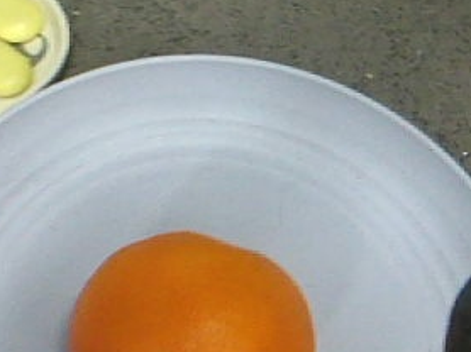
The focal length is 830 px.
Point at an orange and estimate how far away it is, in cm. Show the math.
Pixel: (193, 344)
Edges: (70, 341), (314, 341)
Size in the image = 314 - 70 = 244 px
True size ~ 7.1 cm
Depth = focal length * true size / size in the image = 830 * 7.1 / 244 = 24.2 cm
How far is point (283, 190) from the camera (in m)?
0.318
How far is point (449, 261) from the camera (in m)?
0.297
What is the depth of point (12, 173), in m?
0.301
